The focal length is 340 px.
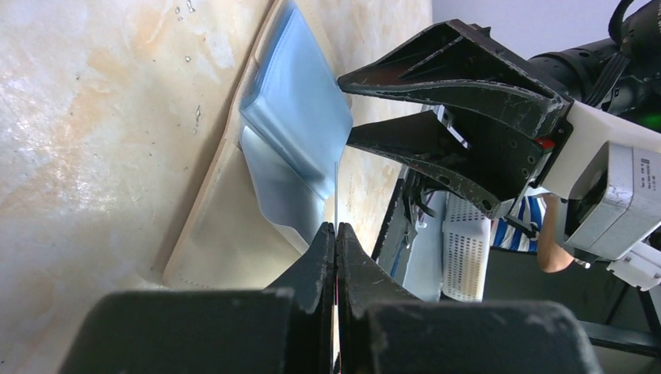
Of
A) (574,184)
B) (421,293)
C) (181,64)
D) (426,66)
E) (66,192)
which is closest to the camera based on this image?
(66,192)

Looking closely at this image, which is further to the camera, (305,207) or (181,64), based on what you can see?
(305,207)

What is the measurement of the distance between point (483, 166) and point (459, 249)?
69.1 cm

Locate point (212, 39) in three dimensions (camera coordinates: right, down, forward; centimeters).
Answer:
(-4.7, -5.9, 13.5)

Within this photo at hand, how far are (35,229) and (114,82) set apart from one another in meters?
0.045

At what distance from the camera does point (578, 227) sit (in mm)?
157

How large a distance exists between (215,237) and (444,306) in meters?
0.124

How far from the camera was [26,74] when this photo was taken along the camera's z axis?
8.2 centimetres

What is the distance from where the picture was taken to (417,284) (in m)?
0.591

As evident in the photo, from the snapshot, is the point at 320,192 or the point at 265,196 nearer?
the point at 265,196

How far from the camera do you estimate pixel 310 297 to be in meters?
0.072

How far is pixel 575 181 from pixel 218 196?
0.184m

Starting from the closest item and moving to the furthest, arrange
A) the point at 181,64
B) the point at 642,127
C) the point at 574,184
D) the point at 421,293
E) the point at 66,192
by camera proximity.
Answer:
the point at 66,192, the point at 181,64, the point at 642,127, the point at 574,184, the point at 421,293

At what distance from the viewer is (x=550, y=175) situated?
198mm

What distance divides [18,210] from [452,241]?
0.874 m

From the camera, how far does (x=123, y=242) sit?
0.107 metres

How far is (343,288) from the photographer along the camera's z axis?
80mm

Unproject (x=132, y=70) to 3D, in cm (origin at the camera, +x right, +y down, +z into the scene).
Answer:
(-6.1, -3.6, 10.6)

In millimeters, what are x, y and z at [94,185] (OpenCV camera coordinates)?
(-67, -1, 98)

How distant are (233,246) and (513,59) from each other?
182 mm

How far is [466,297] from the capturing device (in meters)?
0.948

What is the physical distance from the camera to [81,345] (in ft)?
0.102

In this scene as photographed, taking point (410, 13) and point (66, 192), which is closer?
point (66, 192)
